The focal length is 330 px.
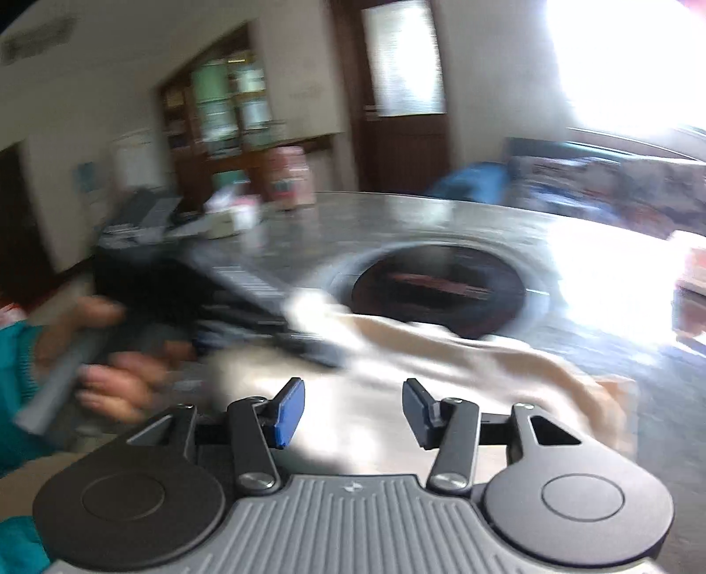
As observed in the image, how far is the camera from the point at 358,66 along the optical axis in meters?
2.09

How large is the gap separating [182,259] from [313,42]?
2.73m

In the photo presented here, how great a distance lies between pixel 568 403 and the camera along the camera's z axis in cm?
18.4

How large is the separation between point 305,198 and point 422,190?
181.8 centimetres

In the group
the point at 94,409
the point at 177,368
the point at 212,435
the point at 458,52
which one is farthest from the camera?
the point at 458,52

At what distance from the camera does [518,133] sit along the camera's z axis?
1.61 meters

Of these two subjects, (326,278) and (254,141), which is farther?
(254,141)

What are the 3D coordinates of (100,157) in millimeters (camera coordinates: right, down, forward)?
(-3235, -1919, 2967)

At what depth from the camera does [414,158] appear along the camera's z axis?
7.389 feet

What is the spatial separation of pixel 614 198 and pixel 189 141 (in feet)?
14.68

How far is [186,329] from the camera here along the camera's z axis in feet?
0.67

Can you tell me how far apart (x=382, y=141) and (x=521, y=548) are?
2657 mm

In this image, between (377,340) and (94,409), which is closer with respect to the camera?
(94,409)

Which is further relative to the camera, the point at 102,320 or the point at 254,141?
the point at 254,141

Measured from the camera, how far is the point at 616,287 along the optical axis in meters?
0.32

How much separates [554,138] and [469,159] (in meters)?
0.59

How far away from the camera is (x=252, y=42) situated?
2.24 metres

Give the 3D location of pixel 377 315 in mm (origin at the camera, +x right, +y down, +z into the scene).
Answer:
(27, 9, 354)

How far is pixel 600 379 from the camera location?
0.20m

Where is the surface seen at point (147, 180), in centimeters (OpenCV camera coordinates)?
(-250.2, -154.3, 323.4)

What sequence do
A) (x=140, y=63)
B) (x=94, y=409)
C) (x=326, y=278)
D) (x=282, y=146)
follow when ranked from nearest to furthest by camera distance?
(x=94, y=409) → (x=326, y=278) → (x=282, y=146) → (x=140, y=63)

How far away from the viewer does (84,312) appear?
0.547ft

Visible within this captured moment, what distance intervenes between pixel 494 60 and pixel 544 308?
6.509ft
